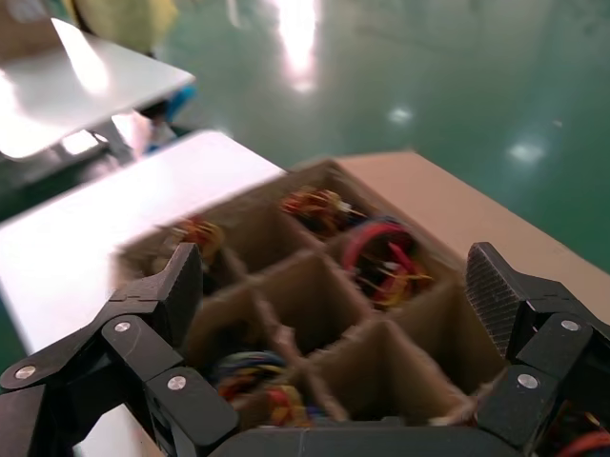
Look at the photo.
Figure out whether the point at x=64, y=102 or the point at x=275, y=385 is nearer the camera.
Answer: the point at x=275, y=385
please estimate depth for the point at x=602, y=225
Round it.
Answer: about 1.4 m
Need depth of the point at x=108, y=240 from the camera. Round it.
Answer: about 0.8 m
